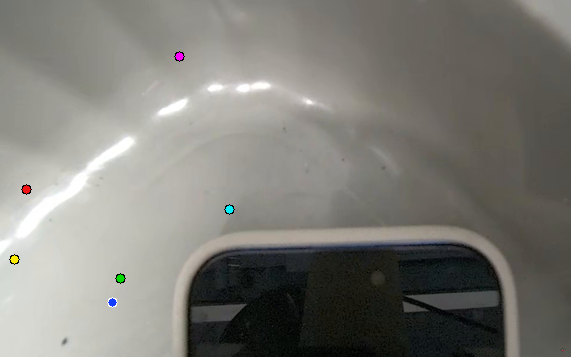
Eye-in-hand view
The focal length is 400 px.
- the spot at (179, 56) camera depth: 10 cm
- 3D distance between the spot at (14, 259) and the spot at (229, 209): 5 cm
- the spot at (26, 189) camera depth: 11 cm
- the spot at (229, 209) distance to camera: 10 cm
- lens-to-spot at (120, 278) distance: 11 cm
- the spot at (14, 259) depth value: 11 cm
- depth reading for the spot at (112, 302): 11 cm
